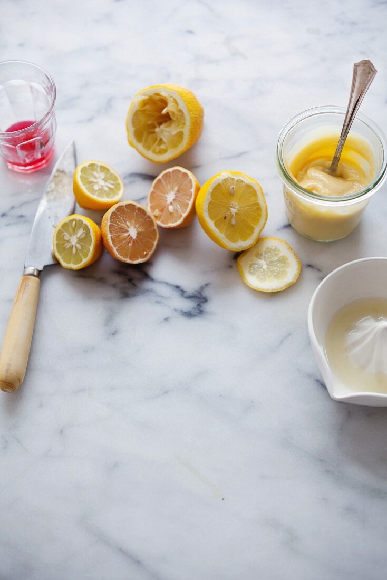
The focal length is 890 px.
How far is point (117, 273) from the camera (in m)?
0.740
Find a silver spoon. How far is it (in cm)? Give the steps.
Position in the image: (353, 104)
Edge pixels: (330, 174), (368, 60)
Size in the image = √((368 - 330)² + (174 - 60)²) = 120 px
Real size ≈ 8.8 cm
Depth = focal length · real size / size in the image = 890 · 8.8 / 120 = 65.3 cm
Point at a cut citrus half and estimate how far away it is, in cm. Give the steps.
Position in the image: (163, 122)
Edge pixels: (137, 151), (191, 92)
Size in the image = √((191 - 137)² + (151 - 92)²) = 80 px
Real size ≈ 6.7 cm
Depth = focal length · real size / size in the image = 890 · 6.7 / 80 = 74.5 cm
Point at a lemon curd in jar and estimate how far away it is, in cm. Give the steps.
Position in the image: (329, 186)
Edge pixels: (311, 237), (350, 134)
Size in the image = √((350 - 311)² + (237 - 134)²) = 110 px
Real size ≈ 8.8 cm
Depth = focal length · real size / size in the image = 890 · 8.8 / 110 = 71.2 cm
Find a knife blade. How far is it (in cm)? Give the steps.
Position in the image: (52, 210)
Edge pixels: (34, 267), (73, 141)
Size in the image = √((73 - 34)² + (267 - 141)²) = 132 px
Real size ≈ 11.1 cm
Depth = focal length · real size / size in the image = 890 · 11.1 / 132 = 74.8 cm
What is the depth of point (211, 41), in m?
0.818
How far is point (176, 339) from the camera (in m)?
0.714
